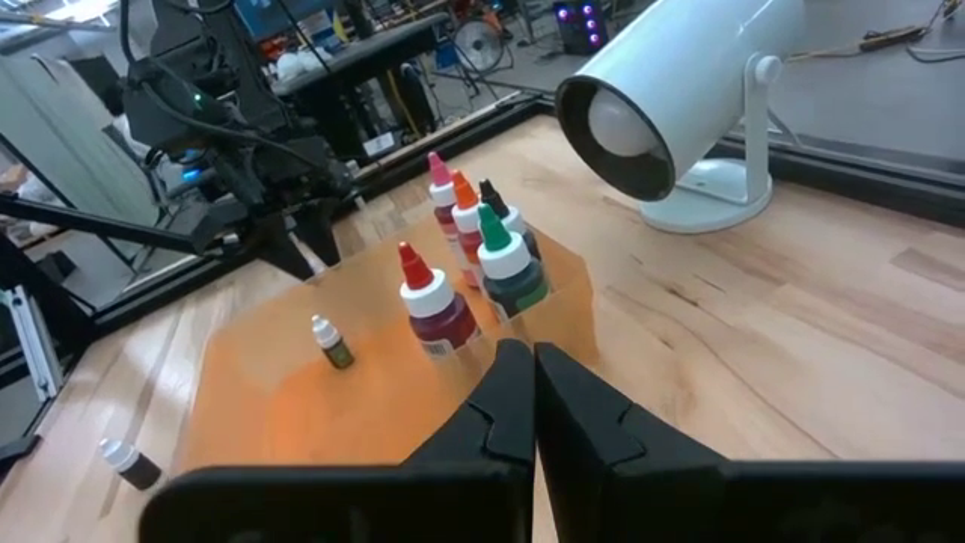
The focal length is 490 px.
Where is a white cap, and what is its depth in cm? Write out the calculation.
Location: (430, 299)
Edges: (406, 304), (448, 284)
Size in pixels = √((448 - 406)² + (304 - 284)²) = 47 px
Actual size ≈ 2.5 cm
Depth = focal length · actual size / size in pixels = 490 · 2.5 / 47 = 26.1 cm
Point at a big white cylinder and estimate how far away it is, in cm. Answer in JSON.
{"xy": [671, 62], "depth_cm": 30.4}
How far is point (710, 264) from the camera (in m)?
0.345
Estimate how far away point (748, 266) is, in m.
0.331
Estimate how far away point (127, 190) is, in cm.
415.5
